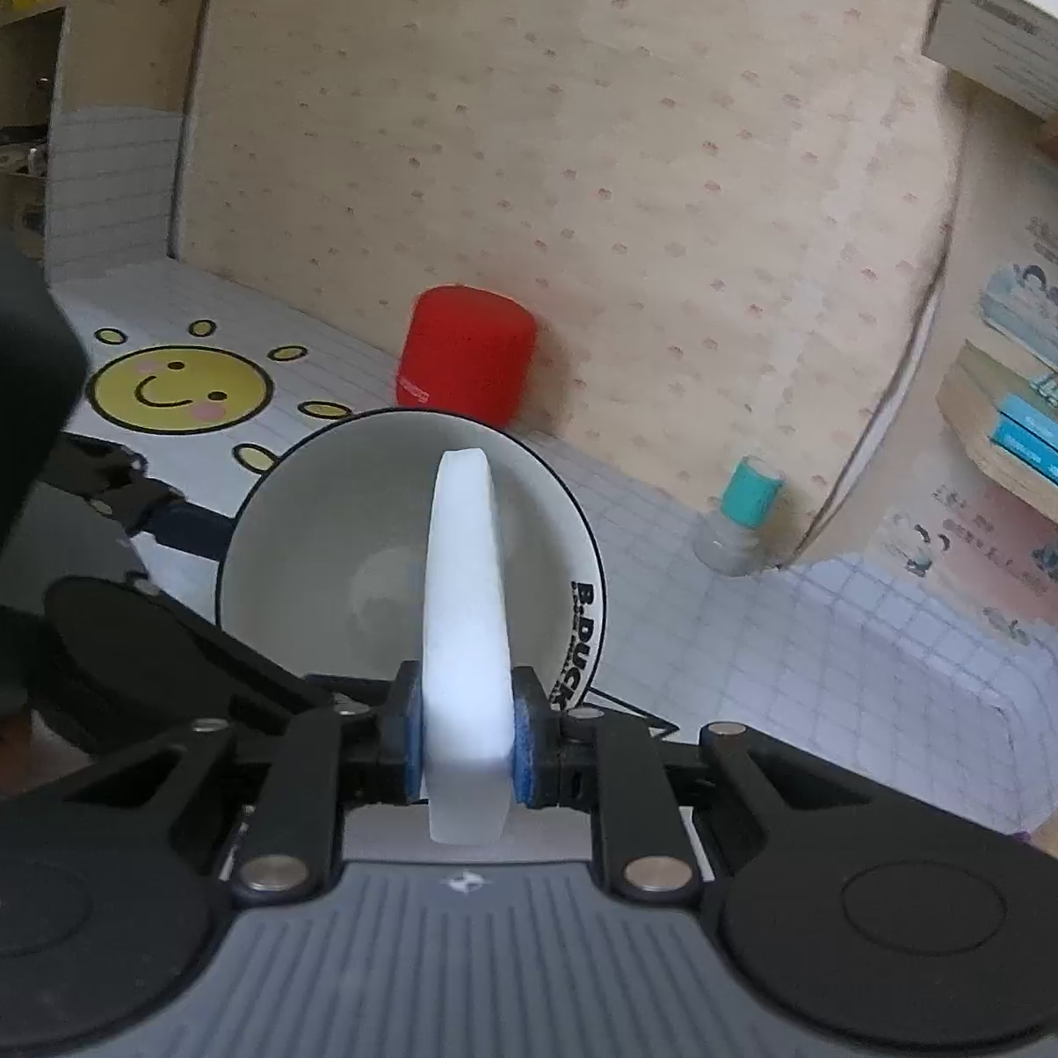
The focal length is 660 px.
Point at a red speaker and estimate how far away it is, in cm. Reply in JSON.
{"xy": [468, 345], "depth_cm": 37.9}
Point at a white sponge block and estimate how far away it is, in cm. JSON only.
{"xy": [468, 706], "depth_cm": 11.0}
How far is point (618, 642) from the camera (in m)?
0.301
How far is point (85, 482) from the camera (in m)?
0.185
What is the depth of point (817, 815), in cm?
6.2
